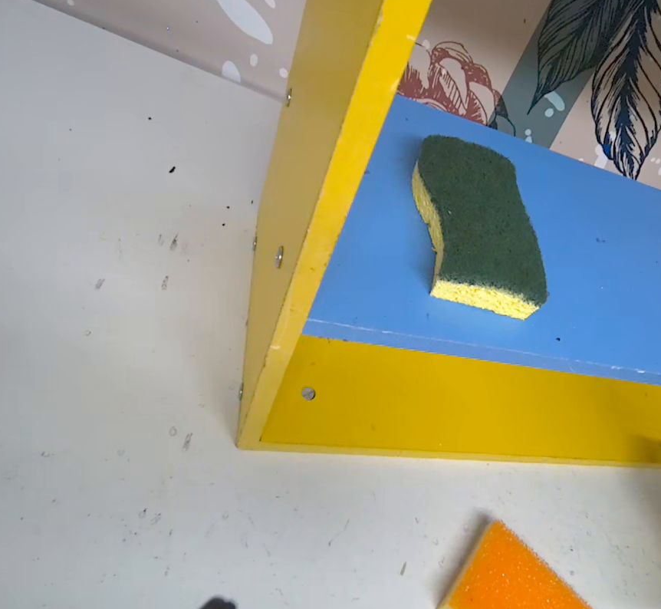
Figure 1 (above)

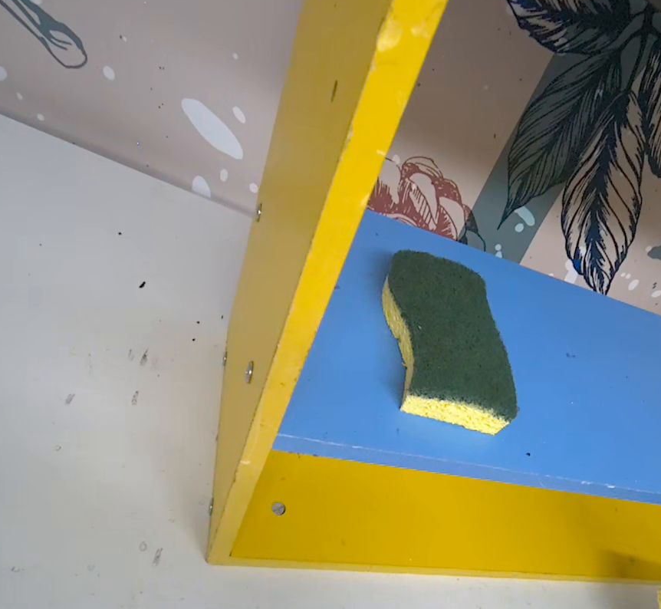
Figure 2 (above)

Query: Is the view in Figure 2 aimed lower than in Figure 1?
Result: No
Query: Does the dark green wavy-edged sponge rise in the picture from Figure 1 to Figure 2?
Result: No
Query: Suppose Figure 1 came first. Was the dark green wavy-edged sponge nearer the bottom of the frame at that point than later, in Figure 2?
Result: No
